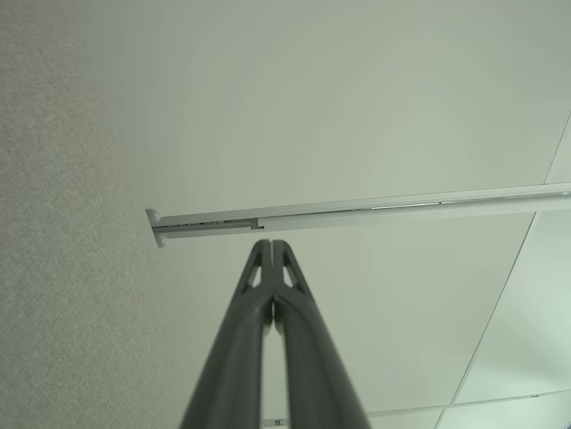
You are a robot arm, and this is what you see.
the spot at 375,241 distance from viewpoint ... 778 mm.
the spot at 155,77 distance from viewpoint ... 560 mm.
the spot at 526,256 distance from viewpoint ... 828 mm.
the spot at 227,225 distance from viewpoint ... 730 mm.
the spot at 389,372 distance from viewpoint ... 1054 mm.
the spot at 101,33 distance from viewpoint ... 514 mm.
